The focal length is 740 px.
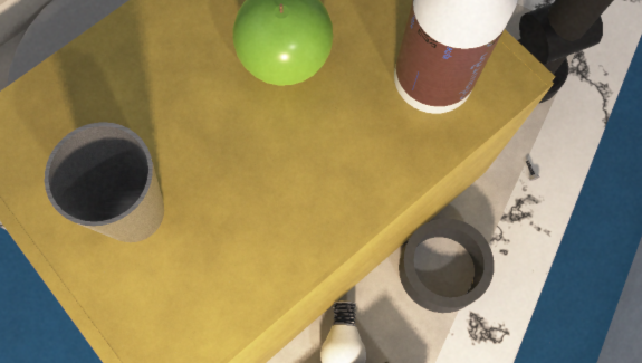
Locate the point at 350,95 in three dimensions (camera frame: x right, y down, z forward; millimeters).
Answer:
(25, -75, 640)

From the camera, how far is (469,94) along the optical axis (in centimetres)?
63.4

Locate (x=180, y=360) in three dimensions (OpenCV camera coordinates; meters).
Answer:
(-0.109, 0.138, 0.573)

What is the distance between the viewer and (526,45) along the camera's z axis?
83.2 centimetres

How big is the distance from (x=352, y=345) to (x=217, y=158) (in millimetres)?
281

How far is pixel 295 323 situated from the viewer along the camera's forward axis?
705 mm

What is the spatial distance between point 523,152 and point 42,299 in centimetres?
114.9

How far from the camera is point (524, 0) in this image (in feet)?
3.16

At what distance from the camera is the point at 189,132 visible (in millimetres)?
627

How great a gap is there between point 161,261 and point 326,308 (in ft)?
0.92

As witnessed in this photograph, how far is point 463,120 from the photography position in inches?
25.00

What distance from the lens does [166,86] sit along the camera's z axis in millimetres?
639

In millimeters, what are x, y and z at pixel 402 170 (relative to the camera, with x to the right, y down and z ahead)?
(68, -9, 621)

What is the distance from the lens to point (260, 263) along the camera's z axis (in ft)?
1.96

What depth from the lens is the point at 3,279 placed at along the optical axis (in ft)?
5.32
